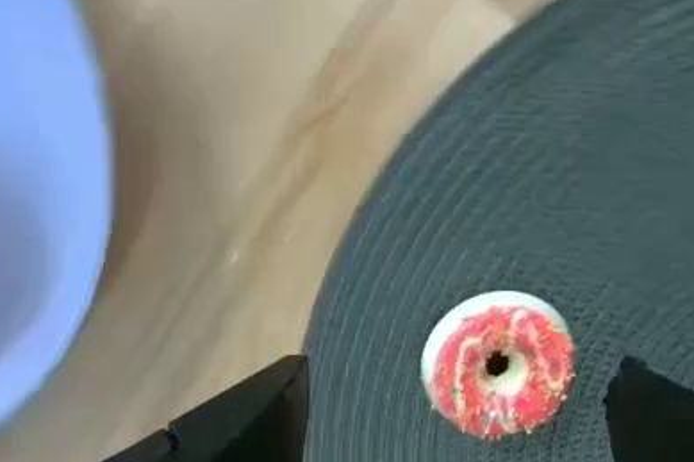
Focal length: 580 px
closest to fingertips between the red-iced donut located at column 498, row 364 and the lavender round plate located at column 9, row 231:
red-iced donut
